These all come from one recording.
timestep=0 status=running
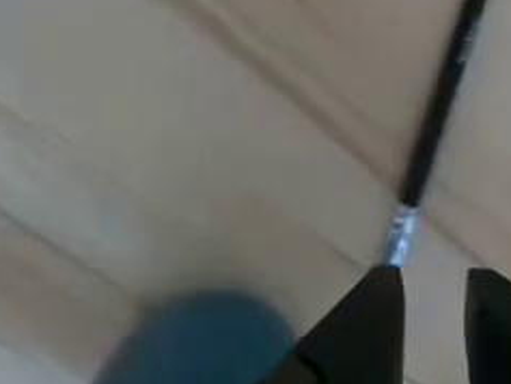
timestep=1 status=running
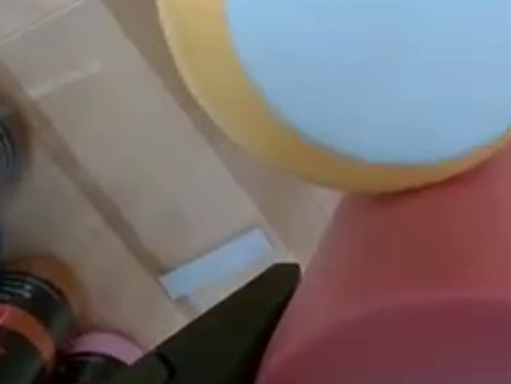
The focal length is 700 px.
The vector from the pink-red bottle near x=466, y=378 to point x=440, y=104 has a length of 2.9 centimetres.
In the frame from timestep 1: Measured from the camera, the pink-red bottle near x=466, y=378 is 6.3 centimetres away.
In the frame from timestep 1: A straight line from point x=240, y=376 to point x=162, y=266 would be 17.3 centimetres long.
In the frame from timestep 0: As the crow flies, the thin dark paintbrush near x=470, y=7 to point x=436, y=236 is 6.8 centimetres.
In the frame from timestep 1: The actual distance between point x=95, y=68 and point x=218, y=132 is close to 4.2 centimetres.
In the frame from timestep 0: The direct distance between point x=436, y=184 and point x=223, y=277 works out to 7.0 centimetres.
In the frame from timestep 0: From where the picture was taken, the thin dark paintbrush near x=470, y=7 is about 17.7 centimetres away.
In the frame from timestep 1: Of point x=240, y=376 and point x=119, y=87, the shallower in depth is point x=240, y=376.
